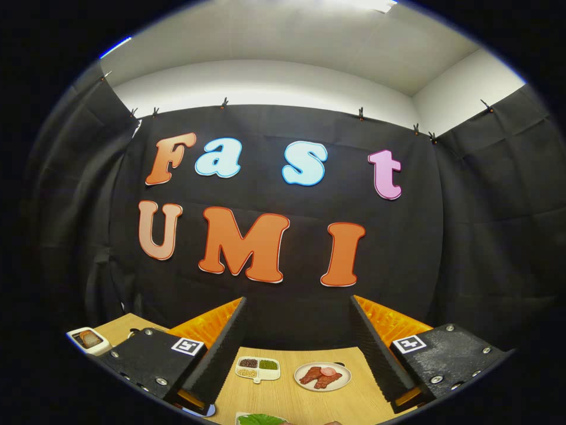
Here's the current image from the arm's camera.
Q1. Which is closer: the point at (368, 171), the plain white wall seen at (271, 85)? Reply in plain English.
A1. Going with the point at (368, 171).

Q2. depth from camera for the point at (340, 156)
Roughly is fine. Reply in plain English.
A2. It's 884 mm away.

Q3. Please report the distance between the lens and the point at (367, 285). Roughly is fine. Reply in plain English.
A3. The camera is 724 mm from the point at (367, 285).

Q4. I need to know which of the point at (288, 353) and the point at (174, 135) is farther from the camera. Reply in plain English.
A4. I think the point at (174, 135).

